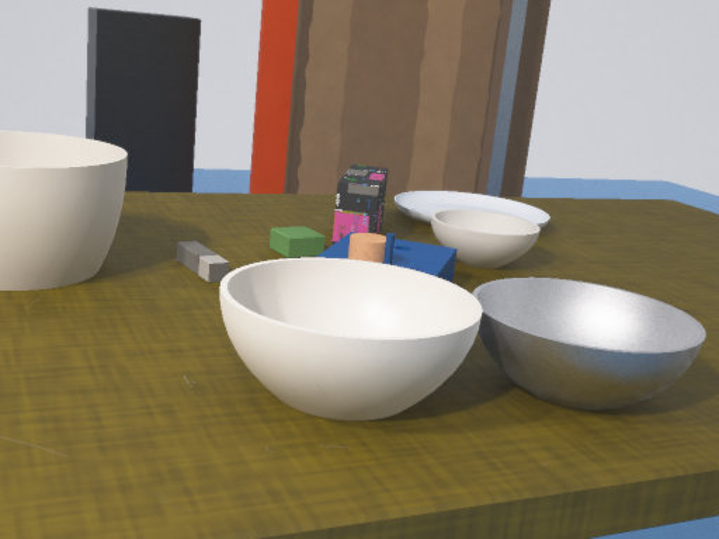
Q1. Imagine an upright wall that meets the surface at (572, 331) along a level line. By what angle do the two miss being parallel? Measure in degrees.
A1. Approx. 39 degrees.

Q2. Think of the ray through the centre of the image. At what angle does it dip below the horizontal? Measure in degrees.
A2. Approx. 15 degrees.

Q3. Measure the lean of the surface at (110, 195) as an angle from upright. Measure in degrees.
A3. Approx. 5 degrees.

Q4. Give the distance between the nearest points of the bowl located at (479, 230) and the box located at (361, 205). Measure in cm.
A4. Approx. 4.6 centimetres.

